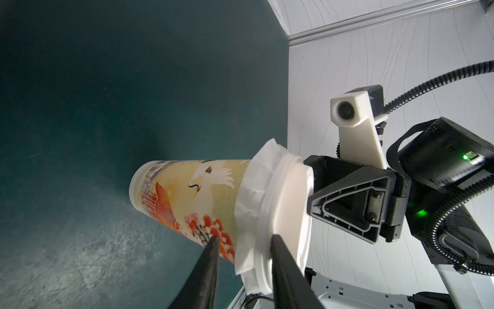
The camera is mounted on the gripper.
In this wrist-cam shot, is the cup at [186, 193] on the left or the right side of the fingers?
left
how far till the fingertips are even with the cup at [186, 193]
Answer in centimeters.
4.4
